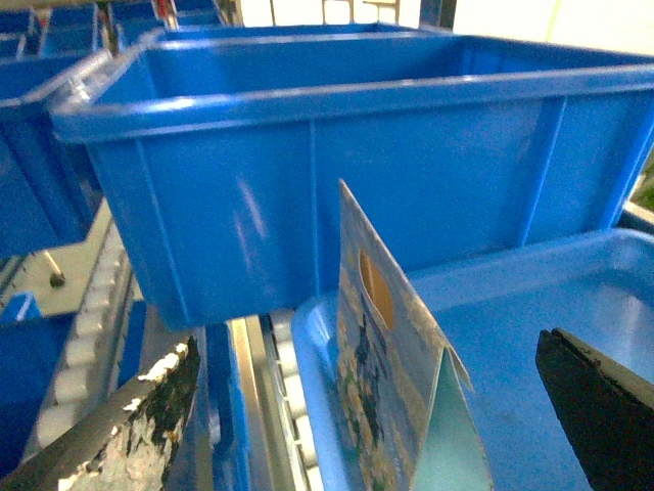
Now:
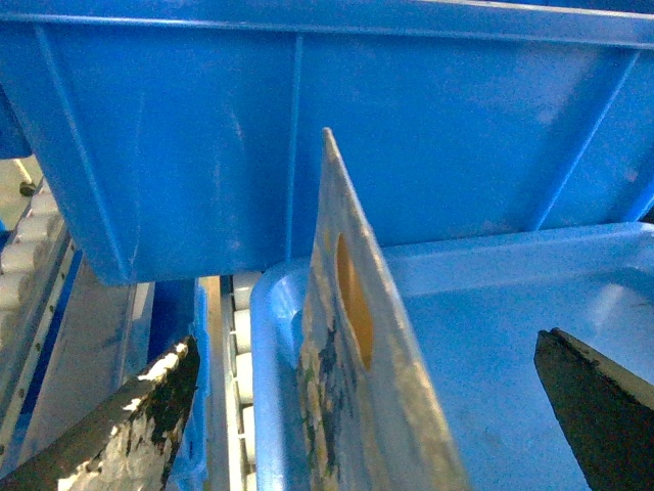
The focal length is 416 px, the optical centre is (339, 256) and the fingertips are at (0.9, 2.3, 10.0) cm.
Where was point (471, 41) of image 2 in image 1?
[442, 108]
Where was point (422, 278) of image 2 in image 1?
[433, 296]
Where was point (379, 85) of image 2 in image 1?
[375, 150]
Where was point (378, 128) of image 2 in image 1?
[378, 181]
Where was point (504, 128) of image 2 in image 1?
[478, 167]
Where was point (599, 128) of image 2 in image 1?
[553, 157]
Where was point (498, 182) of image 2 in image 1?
[481, 211]
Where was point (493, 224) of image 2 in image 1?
[484, 245]
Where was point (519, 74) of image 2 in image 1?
[483, 126]
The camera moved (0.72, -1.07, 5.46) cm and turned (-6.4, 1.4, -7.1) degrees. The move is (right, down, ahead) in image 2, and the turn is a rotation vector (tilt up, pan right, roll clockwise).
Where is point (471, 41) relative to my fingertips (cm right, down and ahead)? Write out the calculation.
Match in image 1: (442, 108)
Lens distortion: small
With the camera's turn undone = (442, 108) rotated by (6.4, -1.4, 7.1) degrees = (457, 69)
Parallax in y = 69 − 41 = 28 px
Pixels from centre = 69 − 256 = -187 px
Depth = (focal length × move down − pixels from centre × move ahead) / parallax = (416 × (-1.07) − (-187) × 5.46) / 28 = (-445.12 − (-1021.02)) / 28 = 575.9 / 28 = 20.6 cm
Right of the camera = (x − centre x) × depth / focal length = (471 − 339) × 20.6 / 416 = 6.5 cm
Down from the camera = (y − centre y) × depth / focal length = (41 − 256) × 20.6 / 416 = -10.6 cm
From the fingertips = (right, down, depth) − fingertips = (6.5, -10.6, 20.6) − (0.9, 2.3, 10.0) = (5.6, -12.9, 10.6) cm
Between the fingers? no
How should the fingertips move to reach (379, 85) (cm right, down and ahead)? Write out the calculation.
Match in image 1: (375, 150)
Lens distortion: small
With the camera's turn undone = (375, 150) rotated by (6.4, -1.4, 7.1) degrees = (382, 104)
Parallax in y = 104 − 85 = 19 px
Pixels from centre = 104 − 256 = -152 px
Depth = (focal length × move down − pixels from centre × move ahead) / parallax = (416 × (-1.07) − (-152) × 5.46) / 19 = (-445.12 − (-829.92)) / 19 = 384.8 / 19 = 20.3 cm
Right of the camera = (x − centre x) × depth / focal length = (379 − 339) × 20.3 / 416 = 2.0 cm
Down from the camera = (y − centre y) × depth / focal length = (85 − 256) × 20.3 / 416 = -8.3 cm
From the fingertips = (right, down, depth) − fingertips = (2.0, -8.3, 20.3) − (0.9, 2.3, 10.0) = (1.1, -10.6, 10.3) cm
Between the fingers? no
